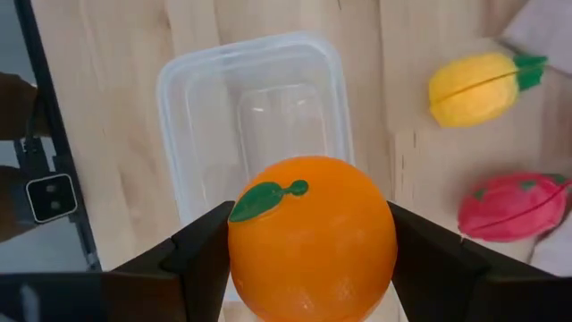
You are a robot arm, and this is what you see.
Find the depth of pixel (143, 235). Write numbers in words.
=> Three hundred fifteen millimetres.
Find the depth of pixel (73, 39). Write numbers in words.
=> Two hundred eighty-five millimetres.
Find the depth of pixel (75, 171). Write numbers in words.
=> Three hundred thirteen millimetres.
